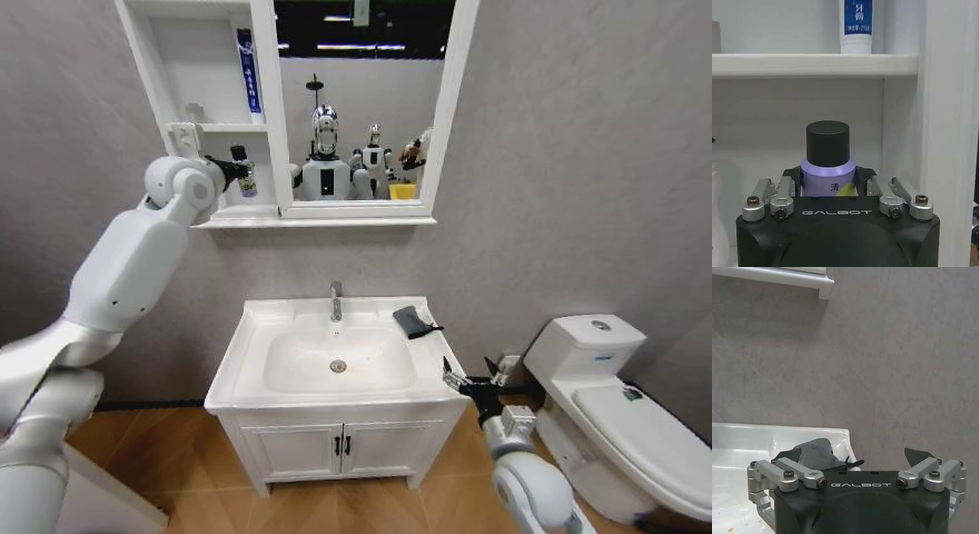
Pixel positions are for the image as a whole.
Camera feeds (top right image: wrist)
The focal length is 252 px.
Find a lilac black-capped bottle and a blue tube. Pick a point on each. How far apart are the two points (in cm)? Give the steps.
Lilac black-capped bottle: at (827, 162), depth ≈ 18.1 cm
Blue tube: at (856, 5), depth ≈ 24.7 cm
Offset in the image plane ≈ 14.7 cm
Depth offset = 24.7 − 18.1 = 6.6 cm
Straight-line distance = √(offset in the image plane² + depth offset²) = √(14.7² + 6.6²) = 16.1 cm
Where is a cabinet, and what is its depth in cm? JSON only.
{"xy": [769, 64], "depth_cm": 20.4}
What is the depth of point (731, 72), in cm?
20.3
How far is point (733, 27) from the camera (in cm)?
28.3
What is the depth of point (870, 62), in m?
0.21
